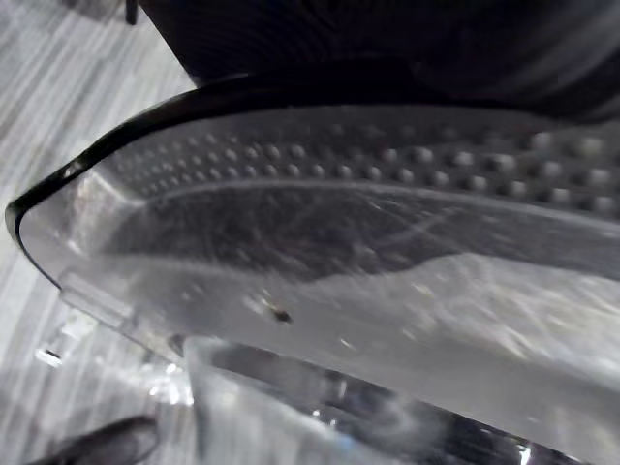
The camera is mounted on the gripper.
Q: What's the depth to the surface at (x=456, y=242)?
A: 2.5 inches.
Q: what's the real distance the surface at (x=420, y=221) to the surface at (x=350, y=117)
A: 1.0 inches.
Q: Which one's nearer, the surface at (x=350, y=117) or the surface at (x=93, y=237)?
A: The surface at (x=350, y=117).
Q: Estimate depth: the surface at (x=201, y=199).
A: 3.2 inches.
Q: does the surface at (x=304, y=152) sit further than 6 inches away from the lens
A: No.
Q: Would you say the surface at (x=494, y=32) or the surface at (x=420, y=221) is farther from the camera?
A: The surface at (x=420, y=221).
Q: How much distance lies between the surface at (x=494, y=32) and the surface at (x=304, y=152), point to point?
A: 1.5 inches.
